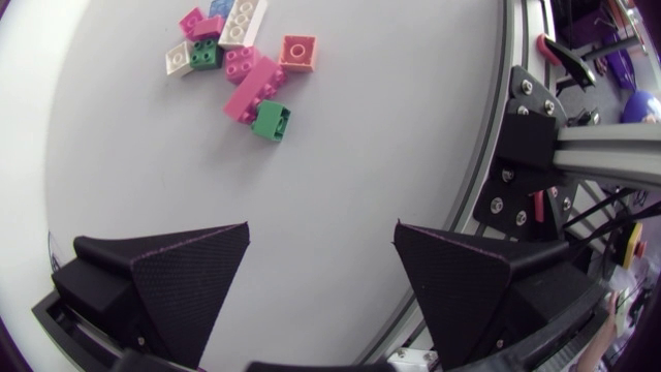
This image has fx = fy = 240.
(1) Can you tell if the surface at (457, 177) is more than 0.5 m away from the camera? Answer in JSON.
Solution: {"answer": false}
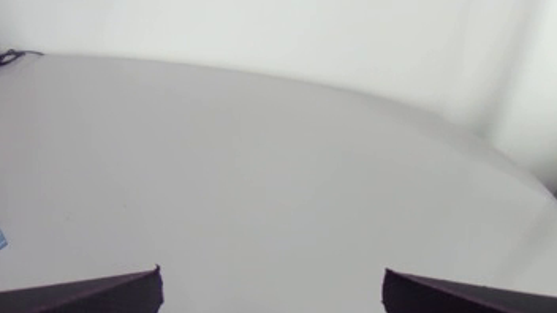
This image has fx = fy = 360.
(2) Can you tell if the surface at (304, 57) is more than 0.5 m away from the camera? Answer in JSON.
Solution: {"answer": true}
